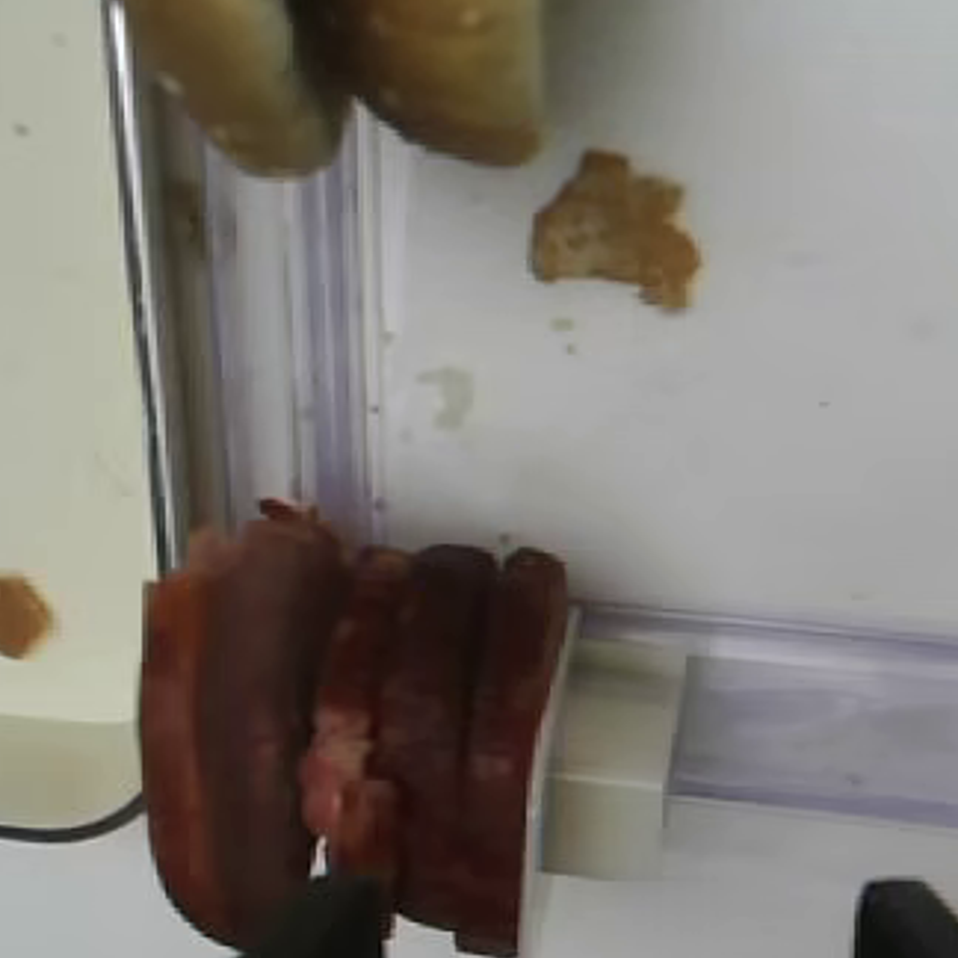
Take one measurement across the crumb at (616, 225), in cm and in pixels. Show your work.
True span ~ 2.3 cm
Endpoints: (546, 208), (692, 243)
Apparent span = sqrt((692 - 546)**2 + (243 - 208)**2) = 150 px
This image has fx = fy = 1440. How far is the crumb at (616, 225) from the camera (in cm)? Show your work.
Depth = focal length * true span / apparent span = 1440 * 2.3 / 150 = 22.1 cm
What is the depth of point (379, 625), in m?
0.20
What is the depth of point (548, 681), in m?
0.20
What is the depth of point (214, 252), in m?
0.23
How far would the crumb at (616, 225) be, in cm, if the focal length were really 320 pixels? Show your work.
Depth = focal length * true span / apparent span = 320 * 2.3 / 150 = 4.9 cm
